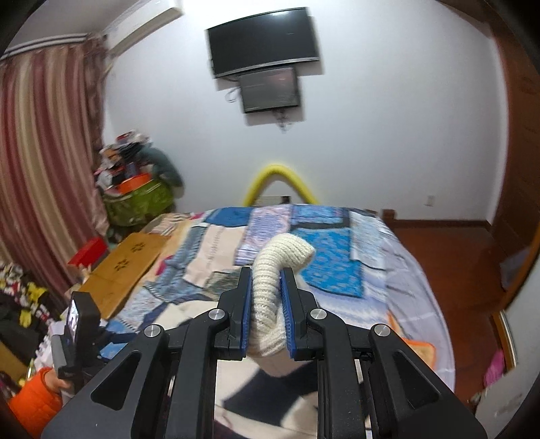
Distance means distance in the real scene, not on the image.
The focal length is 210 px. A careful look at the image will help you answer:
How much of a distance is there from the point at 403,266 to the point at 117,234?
2.236 metres

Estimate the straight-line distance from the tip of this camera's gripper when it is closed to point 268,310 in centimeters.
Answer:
3.3

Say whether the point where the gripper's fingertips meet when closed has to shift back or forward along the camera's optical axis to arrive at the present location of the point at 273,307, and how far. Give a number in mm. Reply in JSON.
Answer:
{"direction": "back", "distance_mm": 30}

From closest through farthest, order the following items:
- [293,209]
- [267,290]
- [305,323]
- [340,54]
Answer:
[305,323] → [267,290] → [293,209] → [340,54]

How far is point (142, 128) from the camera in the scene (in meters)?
1.567

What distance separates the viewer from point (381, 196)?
141.1 centimetres

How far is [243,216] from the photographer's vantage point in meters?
0.878

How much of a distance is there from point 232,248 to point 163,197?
127.6 cm

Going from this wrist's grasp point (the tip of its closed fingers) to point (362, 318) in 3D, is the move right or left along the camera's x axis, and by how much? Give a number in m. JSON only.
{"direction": "right", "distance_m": 0.230}

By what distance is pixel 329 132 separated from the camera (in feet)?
4.201

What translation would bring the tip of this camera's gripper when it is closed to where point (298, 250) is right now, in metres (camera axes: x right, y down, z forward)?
(0.021, -0.020, 0.000)

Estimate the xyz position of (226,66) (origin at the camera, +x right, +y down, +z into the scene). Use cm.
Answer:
(-25.8, -108.0, 111.3)

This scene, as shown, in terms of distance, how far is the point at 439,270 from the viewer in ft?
3.288

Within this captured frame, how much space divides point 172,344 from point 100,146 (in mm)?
2319

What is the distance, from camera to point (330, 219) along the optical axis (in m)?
0.713

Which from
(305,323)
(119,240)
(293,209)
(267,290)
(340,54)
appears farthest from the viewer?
(119,240)

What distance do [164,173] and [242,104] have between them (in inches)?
34.51

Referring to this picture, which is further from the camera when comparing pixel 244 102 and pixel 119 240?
pixel 119 240

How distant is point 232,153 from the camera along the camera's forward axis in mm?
1524

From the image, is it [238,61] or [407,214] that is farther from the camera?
[407,214]

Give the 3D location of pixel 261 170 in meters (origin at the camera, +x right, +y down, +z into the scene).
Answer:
(-0.016, -0.407, 1.548)

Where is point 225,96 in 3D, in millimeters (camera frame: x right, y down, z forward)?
(-277, -935, 1297)

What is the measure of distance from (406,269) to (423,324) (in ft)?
0.600

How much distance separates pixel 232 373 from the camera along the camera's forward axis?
0.298m

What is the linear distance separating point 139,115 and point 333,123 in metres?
1.685

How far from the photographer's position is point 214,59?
3.594 feet

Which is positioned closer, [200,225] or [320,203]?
[200,225]
